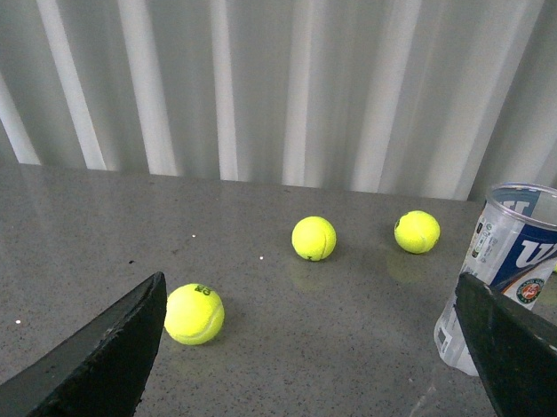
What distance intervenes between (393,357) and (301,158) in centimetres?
43.8

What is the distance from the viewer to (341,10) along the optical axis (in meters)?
0.591

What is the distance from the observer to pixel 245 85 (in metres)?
0.664

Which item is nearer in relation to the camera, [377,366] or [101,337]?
[101,337]

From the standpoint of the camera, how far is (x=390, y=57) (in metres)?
0.618

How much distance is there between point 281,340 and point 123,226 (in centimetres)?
34.6

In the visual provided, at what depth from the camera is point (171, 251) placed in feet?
1.795

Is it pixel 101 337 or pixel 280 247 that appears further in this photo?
pixel 280 247

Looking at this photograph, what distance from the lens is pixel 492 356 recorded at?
85mm

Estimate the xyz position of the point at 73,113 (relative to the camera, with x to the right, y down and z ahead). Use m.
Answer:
(-0.413, -0.192, 0.707)

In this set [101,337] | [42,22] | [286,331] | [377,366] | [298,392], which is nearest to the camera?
[101,337]

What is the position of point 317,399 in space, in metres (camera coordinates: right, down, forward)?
(0.040, 0.194, 0.354)

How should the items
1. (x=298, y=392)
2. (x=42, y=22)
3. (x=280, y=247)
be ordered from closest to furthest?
(x=298, y=392), (x=280, y=247), (x=42, y=22)

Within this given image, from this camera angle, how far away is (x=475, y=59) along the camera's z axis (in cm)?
61.0

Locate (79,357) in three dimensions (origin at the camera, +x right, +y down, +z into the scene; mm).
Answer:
(-38, 28, 66)

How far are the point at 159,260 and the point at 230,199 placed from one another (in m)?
0.217

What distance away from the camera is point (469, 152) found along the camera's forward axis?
2.226 feet

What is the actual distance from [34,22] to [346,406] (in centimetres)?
79.3

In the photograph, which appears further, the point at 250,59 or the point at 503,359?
the point at 250,59

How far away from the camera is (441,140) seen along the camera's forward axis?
27.54 inches

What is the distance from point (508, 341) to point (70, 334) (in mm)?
452

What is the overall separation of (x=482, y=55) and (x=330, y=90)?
25.9cm

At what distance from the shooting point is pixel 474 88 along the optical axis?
630 mm
